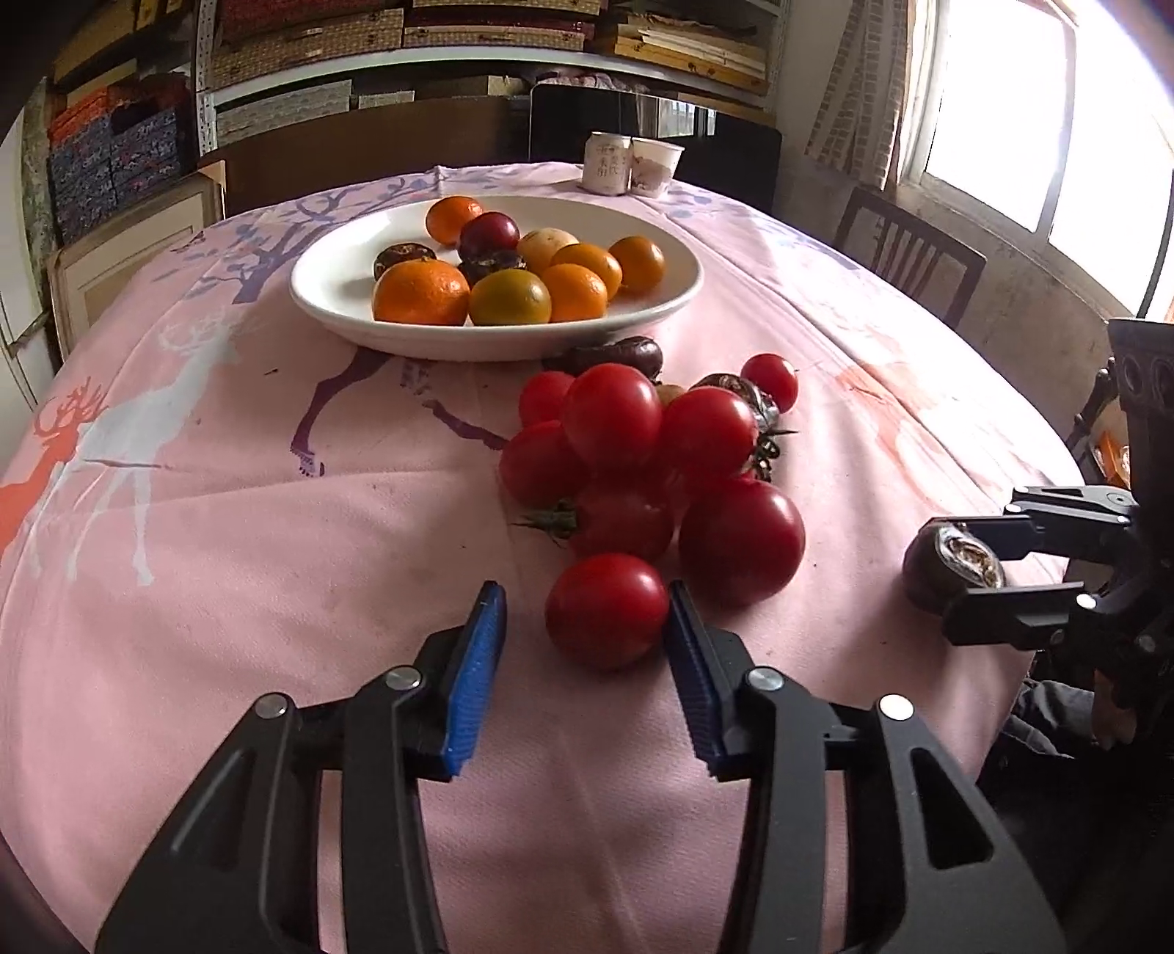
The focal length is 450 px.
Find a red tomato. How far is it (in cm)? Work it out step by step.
Location: (609, 604)
Opposite edges: (552, 639), (663, 584)
Span in the image = sqrt((663 - 552)^2 + (639 - 584)^2) = 124 px
True span: about 3.1 cm
Depth = focal length * true span / span in the image = 450 * 3.1 / 124 = 11.2 cm
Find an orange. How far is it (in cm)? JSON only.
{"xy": [422, 289], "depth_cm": 17.3}
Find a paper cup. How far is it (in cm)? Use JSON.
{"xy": [654, 160], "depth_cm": 49.9}
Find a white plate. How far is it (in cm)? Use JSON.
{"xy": [332, 282], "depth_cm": 23.7}
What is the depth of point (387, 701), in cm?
6.8
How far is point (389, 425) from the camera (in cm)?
17.8
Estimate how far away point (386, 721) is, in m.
0.064
